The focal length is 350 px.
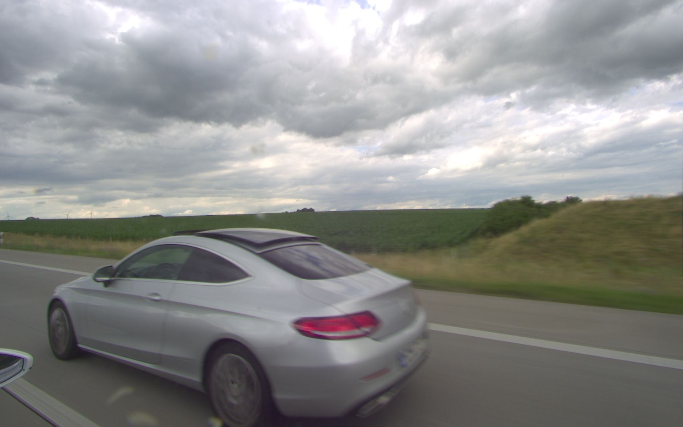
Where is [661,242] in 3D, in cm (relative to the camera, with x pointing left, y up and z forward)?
(-1733, -118, 1893)

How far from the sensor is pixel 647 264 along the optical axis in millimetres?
17788

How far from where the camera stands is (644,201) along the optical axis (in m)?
23.0

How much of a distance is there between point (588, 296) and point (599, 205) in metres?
21.8

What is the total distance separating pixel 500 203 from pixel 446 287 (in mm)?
43838

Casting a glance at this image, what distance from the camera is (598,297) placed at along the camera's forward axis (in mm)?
6670

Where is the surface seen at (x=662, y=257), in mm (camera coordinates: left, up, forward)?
(-16547, -1872, 18012)

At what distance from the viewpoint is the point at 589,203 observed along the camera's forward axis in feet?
80.5

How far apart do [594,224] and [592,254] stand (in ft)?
11.5

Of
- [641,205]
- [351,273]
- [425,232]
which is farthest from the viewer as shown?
[425,232]

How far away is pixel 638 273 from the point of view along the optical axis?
15872 millimetres

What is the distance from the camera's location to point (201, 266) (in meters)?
2.90

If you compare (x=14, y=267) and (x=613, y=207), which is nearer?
(x=14, y=267)

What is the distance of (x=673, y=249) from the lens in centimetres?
1819

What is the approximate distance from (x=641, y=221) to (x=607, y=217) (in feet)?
5.82

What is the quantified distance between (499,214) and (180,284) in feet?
138

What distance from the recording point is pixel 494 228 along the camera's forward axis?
123 ft

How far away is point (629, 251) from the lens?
18.8 metres

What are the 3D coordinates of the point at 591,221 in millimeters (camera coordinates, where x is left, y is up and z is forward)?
(-15967, -107, 22396)

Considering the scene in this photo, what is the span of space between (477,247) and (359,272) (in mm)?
26621

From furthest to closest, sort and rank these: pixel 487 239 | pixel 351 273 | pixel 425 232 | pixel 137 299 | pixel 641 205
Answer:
pixel 425 232, pixel 487 239, pixel 641 205, pixel 137 299, pixel 351 273

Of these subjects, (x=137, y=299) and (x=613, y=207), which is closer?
(x=137, y=299)

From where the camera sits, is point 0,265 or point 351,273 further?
point 0,265
